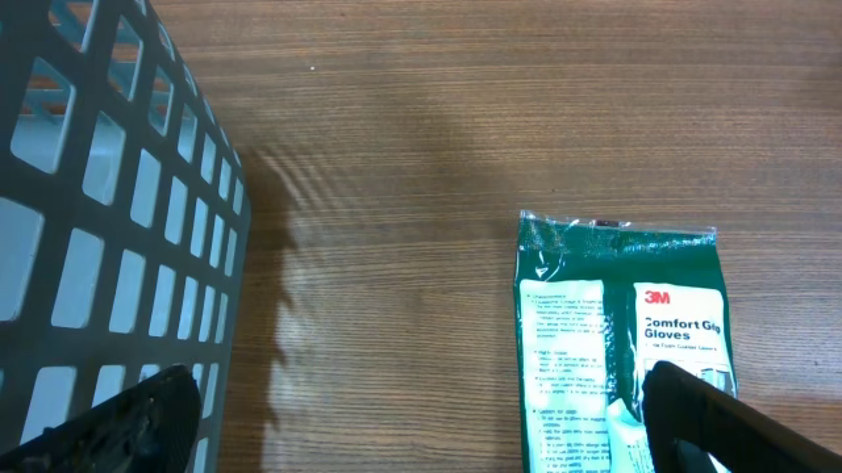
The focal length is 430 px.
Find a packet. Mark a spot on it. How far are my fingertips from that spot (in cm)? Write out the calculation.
Where the fingertips would meet: pixel (418, 388), depth ≈ 9.5 cm
Packet: pixel (621, 301), depth ≈ 26.7 cm
Ahead = object depth - fingertip depth = 26.7 - 9.5 = 17.2 cm
Right of the fingertips ≈ 12.6 cm
Down from the fingertips ≈ 0.6 cm
Straight-line distance = √(ahead² + right² + down²) = √(17.2² + 12.6² + 0.6²) = 21.3 cm
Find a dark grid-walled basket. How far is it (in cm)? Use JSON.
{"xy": [126, 209], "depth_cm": 14.2}
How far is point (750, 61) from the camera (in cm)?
33.5
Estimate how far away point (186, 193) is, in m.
0.18
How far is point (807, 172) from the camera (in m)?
0.31
